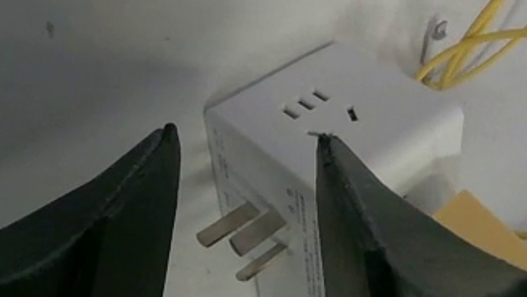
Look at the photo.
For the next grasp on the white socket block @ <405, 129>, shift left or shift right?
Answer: It's right for the white socket block @ <405, 129>.
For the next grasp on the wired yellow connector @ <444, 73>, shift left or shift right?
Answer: It's right for the wired yellow connector @ <444, 73>.
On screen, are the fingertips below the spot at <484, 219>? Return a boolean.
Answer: False.
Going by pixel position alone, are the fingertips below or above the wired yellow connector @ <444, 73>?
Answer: In the picture, the fingertips are below the wired yellow connector @ <444, 73>.
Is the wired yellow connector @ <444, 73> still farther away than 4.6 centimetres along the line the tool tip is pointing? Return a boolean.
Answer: true
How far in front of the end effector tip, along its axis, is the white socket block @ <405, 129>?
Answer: 1.0 inches more.
